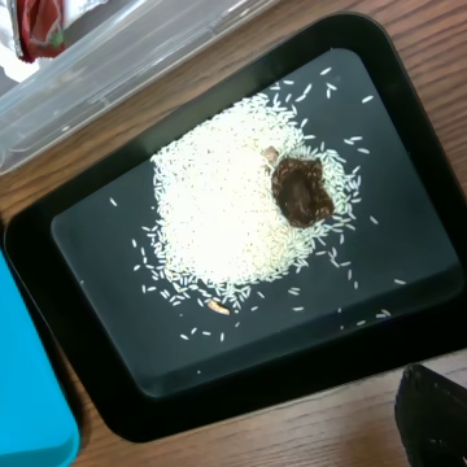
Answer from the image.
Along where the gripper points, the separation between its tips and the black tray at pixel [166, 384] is 18 cm.
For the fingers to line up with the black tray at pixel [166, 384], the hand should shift 2 cm left.
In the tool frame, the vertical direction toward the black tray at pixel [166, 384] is down.
